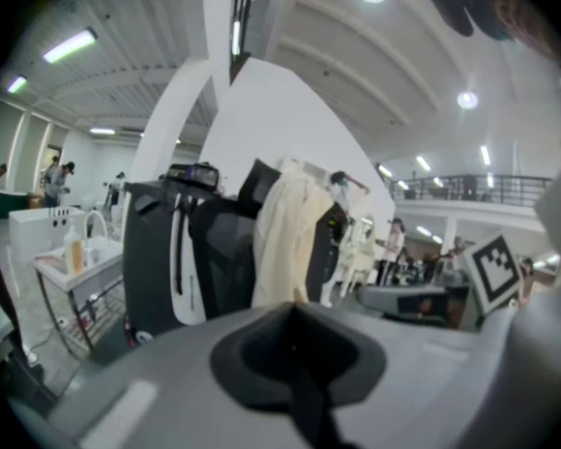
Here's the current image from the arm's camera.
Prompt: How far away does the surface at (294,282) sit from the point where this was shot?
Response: 39.2 cm

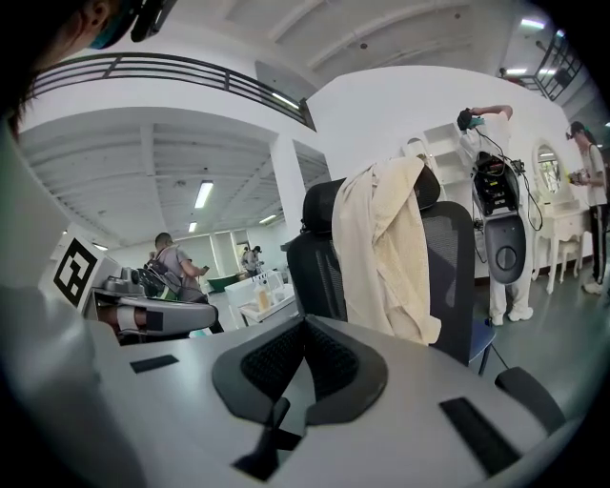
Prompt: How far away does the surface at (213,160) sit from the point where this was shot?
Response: 186.1 cm

